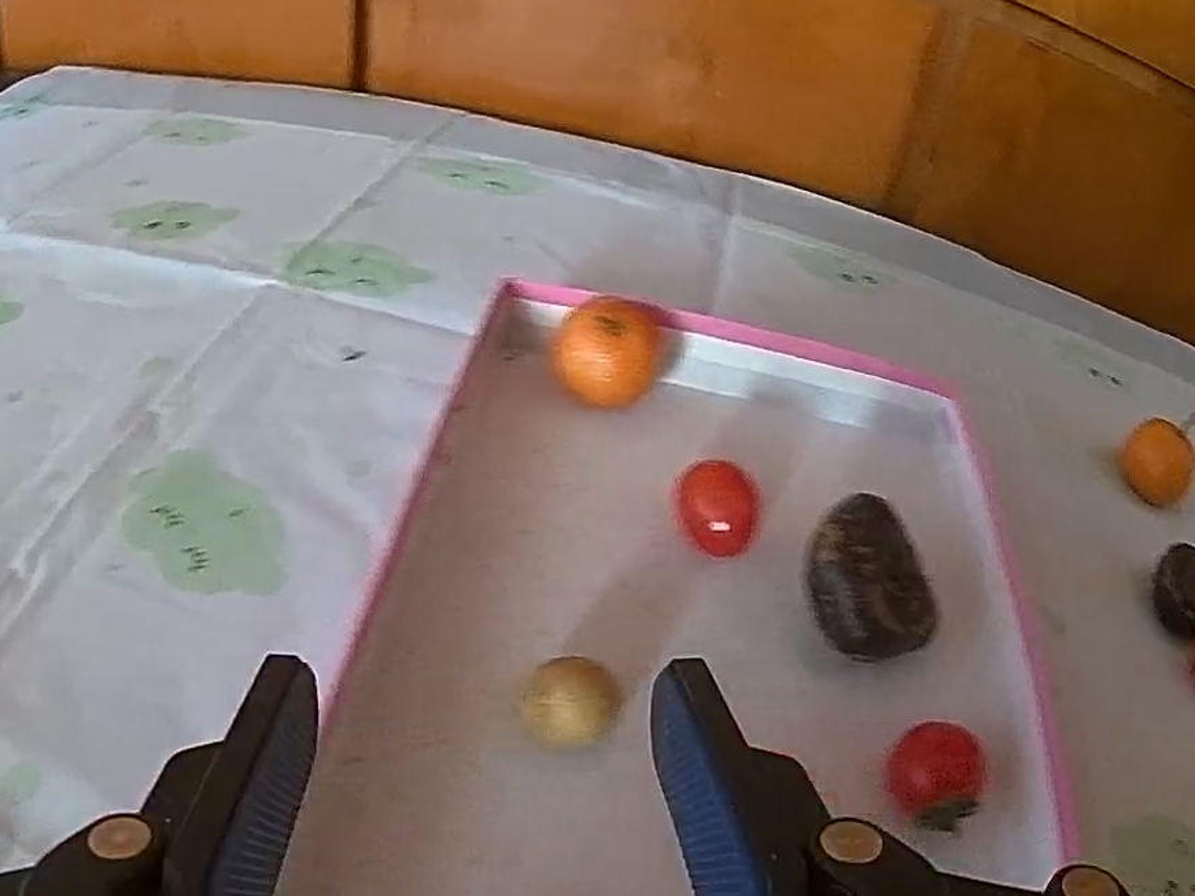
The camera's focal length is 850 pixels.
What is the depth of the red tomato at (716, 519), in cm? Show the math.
Real size: about 2.9 cm
Edges: (716, 460), (716, 556)
Size in pixels = 556 - 460 = 96 px
Depth = focal length * real size / size in pixels = 850 * 2.9 / 96 = 25.7 cm
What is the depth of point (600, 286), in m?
0.38
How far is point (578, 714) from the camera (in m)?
0.20
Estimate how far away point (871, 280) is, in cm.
41.2
